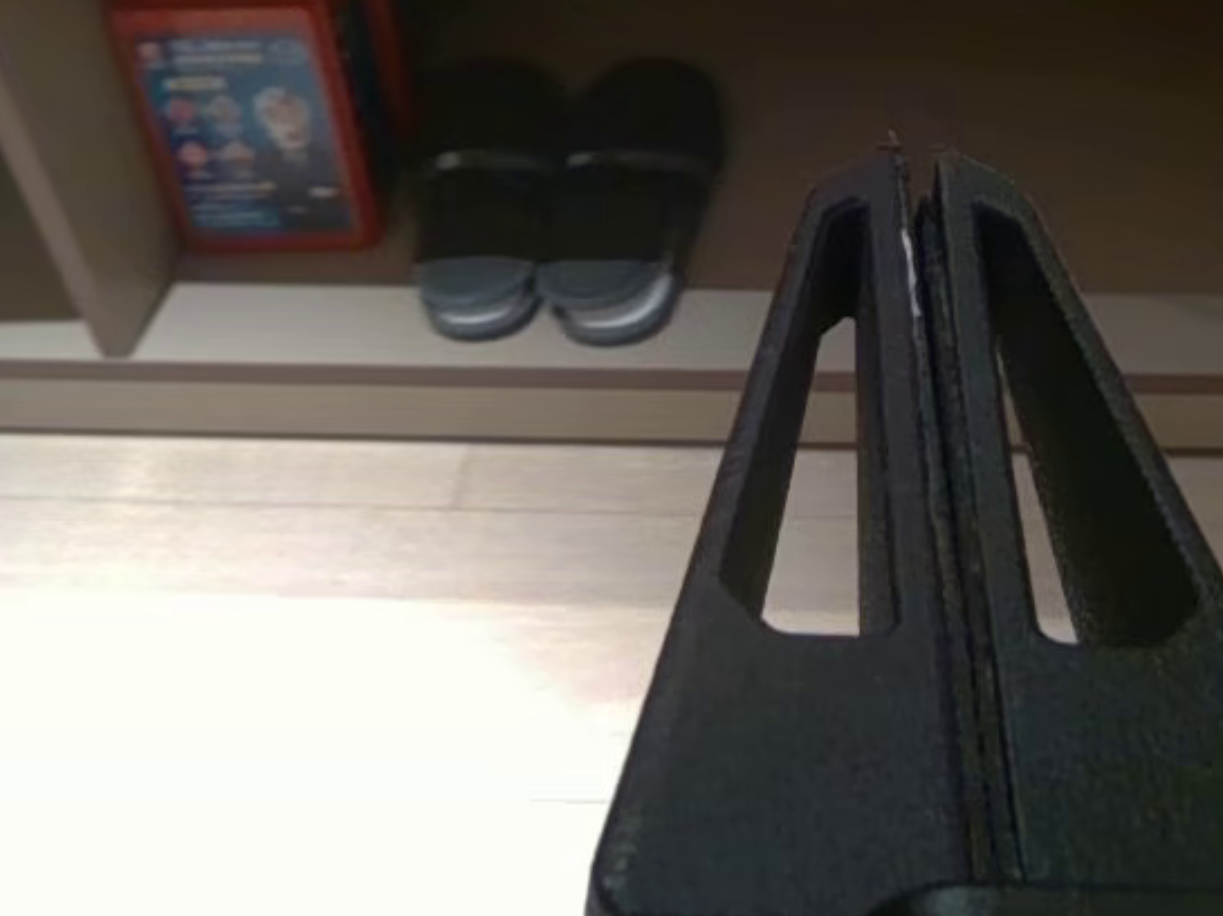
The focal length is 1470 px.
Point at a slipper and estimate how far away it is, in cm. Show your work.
Pixel: (636, 173)
Edge pixels: (558, 186), (701, 218)
Apparent span = sqrt((701 - 558)^2 + (218 - 186)^2) = 147 px
Physical span ≈ 10.0 cm
Depth = focal length * physical span / apparent span = 1470 * 10.0 / 147 = 100.0 cm
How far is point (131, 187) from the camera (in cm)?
93.3
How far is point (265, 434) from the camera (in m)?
0.977
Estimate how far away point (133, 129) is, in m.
0.934
